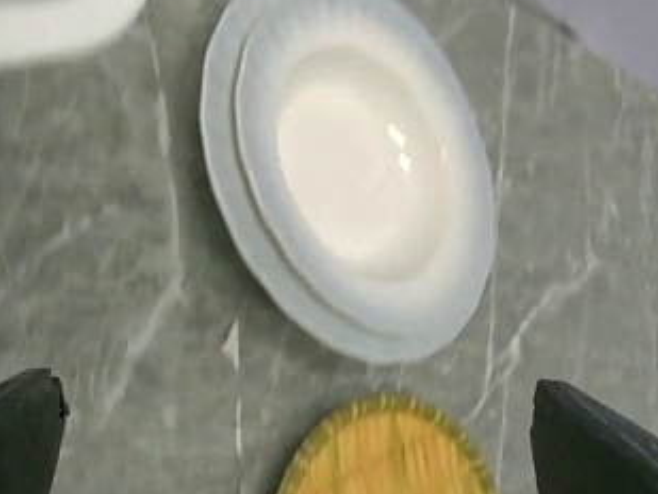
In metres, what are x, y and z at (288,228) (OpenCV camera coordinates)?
(-0.018, -0.008, 0.376)

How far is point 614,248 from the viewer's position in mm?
685

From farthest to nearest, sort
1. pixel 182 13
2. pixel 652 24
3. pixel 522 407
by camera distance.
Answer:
pixel 652 24
pixel 522 407
pixel 182 13

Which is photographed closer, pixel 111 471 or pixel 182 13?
pixel 111 471

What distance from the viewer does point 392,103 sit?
0.474 meters

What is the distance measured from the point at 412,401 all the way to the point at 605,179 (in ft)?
1.147

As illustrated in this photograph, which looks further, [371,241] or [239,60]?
[371,241]

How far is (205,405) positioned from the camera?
1.240 feet

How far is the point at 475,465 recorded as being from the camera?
18.39 inches

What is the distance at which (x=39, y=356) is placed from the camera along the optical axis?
1.084 feet

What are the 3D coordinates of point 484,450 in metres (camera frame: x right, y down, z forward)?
(0.096, 0.126, 0.508)

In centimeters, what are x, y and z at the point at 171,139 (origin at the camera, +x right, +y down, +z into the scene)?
(-7.5, -5.1, 40.1)

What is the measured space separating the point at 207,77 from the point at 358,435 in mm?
187

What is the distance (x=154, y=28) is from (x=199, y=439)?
0.649ft

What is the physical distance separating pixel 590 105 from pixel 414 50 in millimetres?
293

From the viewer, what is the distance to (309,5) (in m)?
0.424

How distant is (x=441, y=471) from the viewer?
0.453m

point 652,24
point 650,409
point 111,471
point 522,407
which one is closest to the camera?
point 111,471

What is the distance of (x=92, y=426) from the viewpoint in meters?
0.339

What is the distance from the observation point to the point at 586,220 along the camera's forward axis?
66.3 centimetres

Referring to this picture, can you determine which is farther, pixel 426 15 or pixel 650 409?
pixel 650 409

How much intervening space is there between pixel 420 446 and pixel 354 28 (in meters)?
0.225

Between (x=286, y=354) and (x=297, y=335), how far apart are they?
0.013 meters
